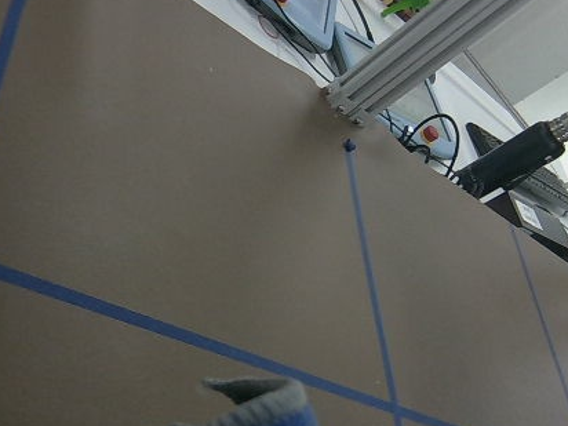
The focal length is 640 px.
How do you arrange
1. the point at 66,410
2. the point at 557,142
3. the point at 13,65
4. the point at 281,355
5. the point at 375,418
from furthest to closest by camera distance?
the point at 557,142, the point at 375,418, the point at 281,355, the point at 13,65, the point at 66,410

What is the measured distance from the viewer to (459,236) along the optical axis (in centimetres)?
88.7

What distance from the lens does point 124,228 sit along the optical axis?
1.514 feet

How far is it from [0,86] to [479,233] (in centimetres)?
69.9

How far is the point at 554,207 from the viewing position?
1.64 meters

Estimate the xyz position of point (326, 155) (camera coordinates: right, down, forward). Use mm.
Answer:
(47, -65, 730)

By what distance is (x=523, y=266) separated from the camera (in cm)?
100.1

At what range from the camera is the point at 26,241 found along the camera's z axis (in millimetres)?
397

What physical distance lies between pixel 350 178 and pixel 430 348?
208 millimetres

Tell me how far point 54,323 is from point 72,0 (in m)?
0.30

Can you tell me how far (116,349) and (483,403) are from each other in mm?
456

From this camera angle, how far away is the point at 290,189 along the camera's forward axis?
644 mm

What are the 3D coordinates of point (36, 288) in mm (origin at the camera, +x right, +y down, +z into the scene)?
(-152, 47, 386)

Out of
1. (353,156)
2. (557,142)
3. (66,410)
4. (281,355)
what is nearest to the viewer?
(66,410)

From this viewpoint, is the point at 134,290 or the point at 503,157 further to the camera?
the point at 503,157

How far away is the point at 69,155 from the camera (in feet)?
1.50

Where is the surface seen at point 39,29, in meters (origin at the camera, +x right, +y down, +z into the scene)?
(-0.194, -0.145, 0.501)

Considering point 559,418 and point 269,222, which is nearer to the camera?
point 269,222

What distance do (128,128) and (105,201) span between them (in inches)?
3.28

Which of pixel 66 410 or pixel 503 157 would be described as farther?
pixel 503 157

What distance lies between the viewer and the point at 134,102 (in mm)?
539

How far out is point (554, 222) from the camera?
1369mm

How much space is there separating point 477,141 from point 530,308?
0.61 metres
